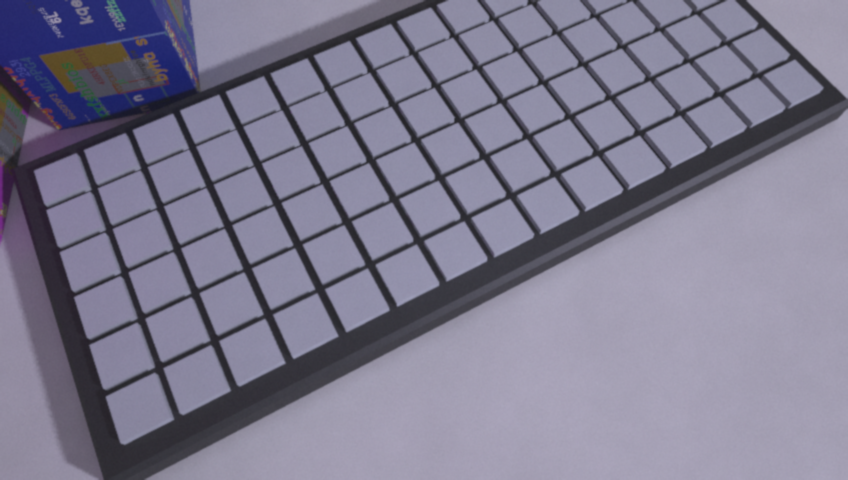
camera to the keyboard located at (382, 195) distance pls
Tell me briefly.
Roughly 9.2 inches.
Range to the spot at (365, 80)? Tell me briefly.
It's 10.1 inches away.
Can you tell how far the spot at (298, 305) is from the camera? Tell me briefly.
It's roughly 8.5 inches from the lens.
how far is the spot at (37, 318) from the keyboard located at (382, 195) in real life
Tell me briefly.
I get 5.2 inches.
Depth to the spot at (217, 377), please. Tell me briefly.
The spot at (217, 377) sits about 8.1 inches away.
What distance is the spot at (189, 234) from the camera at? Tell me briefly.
Approximately 9.0 inches.
